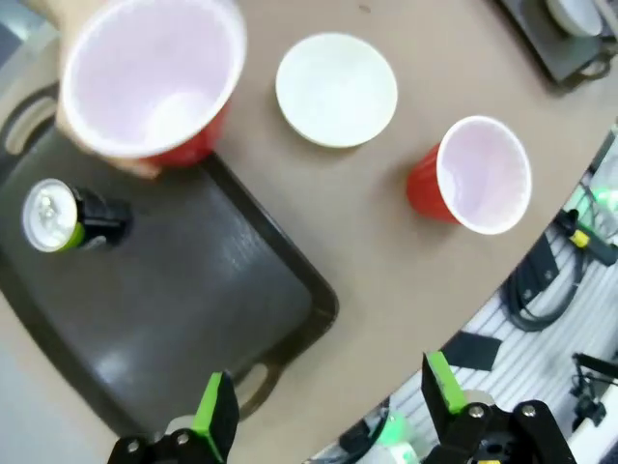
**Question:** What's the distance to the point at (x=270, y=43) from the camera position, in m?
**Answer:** 0.34 meters

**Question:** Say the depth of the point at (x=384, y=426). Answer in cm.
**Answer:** 50 centimeters

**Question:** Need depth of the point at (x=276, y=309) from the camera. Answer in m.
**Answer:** 0.34 meters

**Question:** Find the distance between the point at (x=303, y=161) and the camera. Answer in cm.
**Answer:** 34 centimeters

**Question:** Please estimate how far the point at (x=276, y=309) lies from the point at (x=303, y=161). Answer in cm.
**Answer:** 15 centimeters

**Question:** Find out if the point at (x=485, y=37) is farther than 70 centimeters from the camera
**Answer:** No

